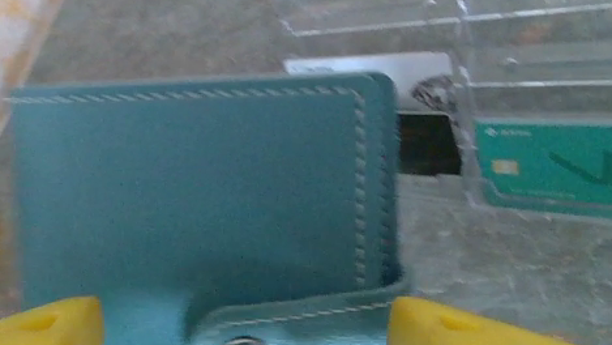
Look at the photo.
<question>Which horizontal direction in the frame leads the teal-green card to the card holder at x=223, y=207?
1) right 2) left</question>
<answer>2</answer>
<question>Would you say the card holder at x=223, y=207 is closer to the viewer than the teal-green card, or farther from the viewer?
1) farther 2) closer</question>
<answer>2</answer>
